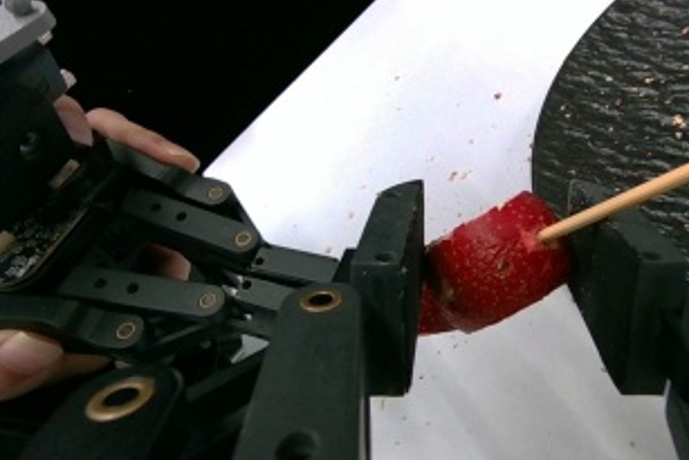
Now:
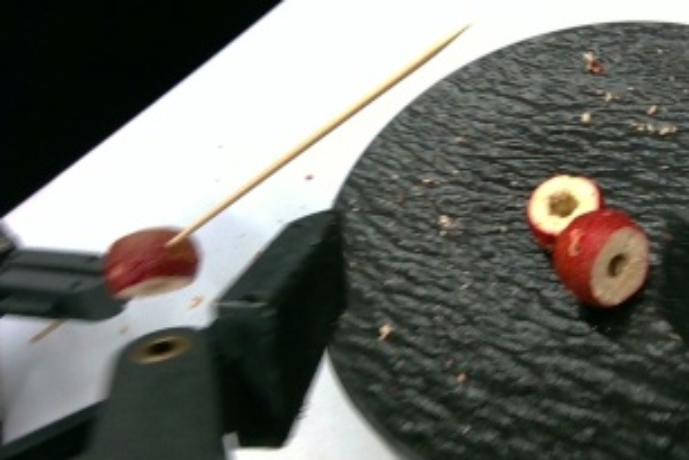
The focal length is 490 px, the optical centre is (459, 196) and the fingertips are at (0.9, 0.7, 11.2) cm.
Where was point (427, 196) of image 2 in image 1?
[652, 97]
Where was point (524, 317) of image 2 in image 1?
out of view
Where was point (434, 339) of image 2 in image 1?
[687, 249]
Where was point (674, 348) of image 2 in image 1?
out of view
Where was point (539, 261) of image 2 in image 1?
out of view
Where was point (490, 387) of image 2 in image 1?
out of view
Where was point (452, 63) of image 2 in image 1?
out of view
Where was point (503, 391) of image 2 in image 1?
out of view
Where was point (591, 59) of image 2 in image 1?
out of view
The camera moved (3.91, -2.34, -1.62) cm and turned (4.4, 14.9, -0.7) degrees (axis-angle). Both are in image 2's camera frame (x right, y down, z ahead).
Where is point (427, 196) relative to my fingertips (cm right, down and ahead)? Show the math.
In image 1: (652, 97)
Lens distortion: small
Corrected for the turn = (652, 97) rotated by (-4.4, -14.9, 0.7) degrees = (515, 142)
Shift in x = 515 - 427 = 88 px
Pixels from centre = 515 - 459 = 56 px
Depth = (focal length · move right - pixels from centre · move ahead) / shift = (490 · 3.91 - 56 · (-1.62)) / 88 = (1915.9 - (-90.72)) / 88 = 2006.62 / 88 = 22.8 cm
Right of the camera = (x - centre x) · depth / focal length = (427 - 459) · 22.8 / 490 = -1.5 cm
Down from the camera = (y - centre y) · depth / focal length = (196 - 196) · 22.8 / 490 = 0.0 cm
From the fingertips = (right, down, depth) - fingertips = (-1.5, 0.0, 22.8) - (0.9, 0.7, 11.2) = (-2.4, -0.7, 11.6) cm
Would closing now pinch that exact spot? no
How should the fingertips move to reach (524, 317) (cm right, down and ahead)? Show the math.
In image 1: out of view, so can't triangulate
Estimated depth ≈ 17.6 cm
Right of the camera = (x - centre x) · depth / focal length = (524 - 459) · 17.6 / 490 = 2.3 cm
Down from the camera = (y - centre y) · depth / focal length = (317 - 196) · 17.6 / 490 = 4.3 cm
From the fingertips = (right, down, depth) - fingertips = (2.3, 4.3, 17.6) - (0.9, 0.7, 11.2) = (1.4, 3.6, 6.4) cm
Would closing now pinch that exact spot? no
